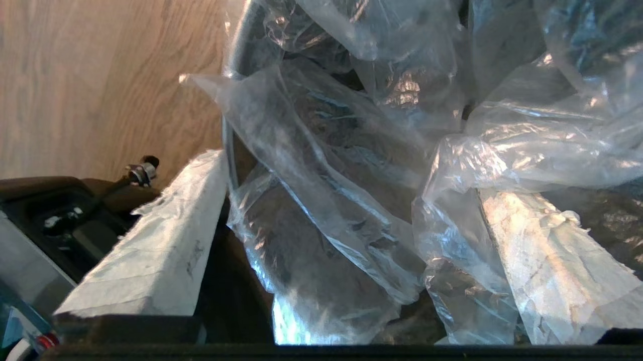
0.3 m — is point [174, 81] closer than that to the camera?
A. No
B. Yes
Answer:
A
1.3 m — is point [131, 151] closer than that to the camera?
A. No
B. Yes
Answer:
B
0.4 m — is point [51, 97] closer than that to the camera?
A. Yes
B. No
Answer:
B
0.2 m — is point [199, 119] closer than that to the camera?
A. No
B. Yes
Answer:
A
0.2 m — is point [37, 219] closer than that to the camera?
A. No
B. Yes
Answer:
A
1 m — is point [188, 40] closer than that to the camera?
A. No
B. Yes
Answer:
B
